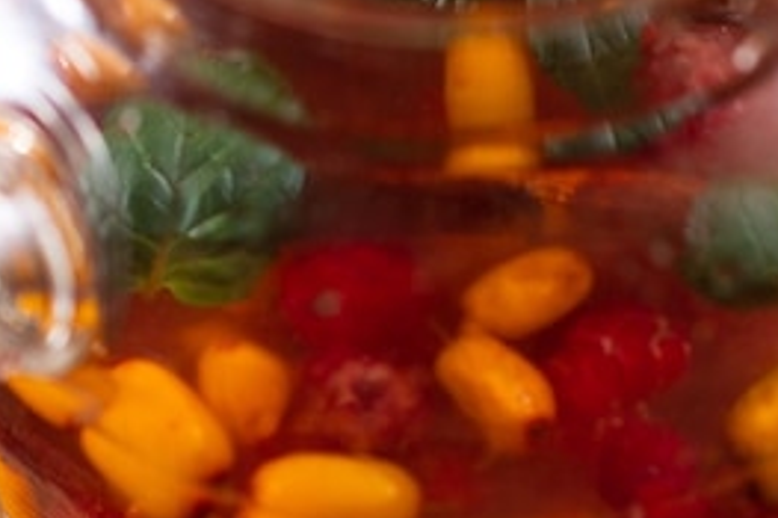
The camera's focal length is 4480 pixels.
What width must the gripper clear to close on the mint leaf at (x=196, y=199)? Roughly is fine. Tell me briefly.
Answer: The physical width of the mint leaf at (x=196, y=199) comes out to 2 cm.
